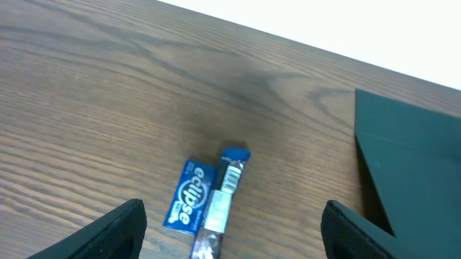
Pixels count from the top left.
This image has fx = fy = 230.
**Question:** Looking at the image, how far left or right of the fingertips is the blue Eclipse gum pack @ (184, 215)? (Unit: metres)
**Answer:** left 0.050 m

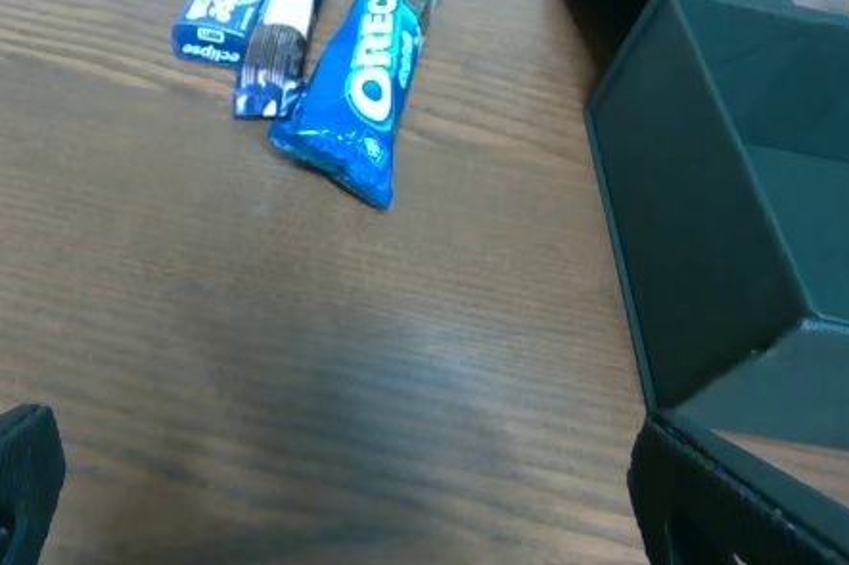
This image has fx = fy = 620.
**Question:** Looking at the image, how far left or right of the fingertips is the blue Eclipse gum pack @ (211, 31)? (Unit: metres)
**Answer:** left 0.065 m

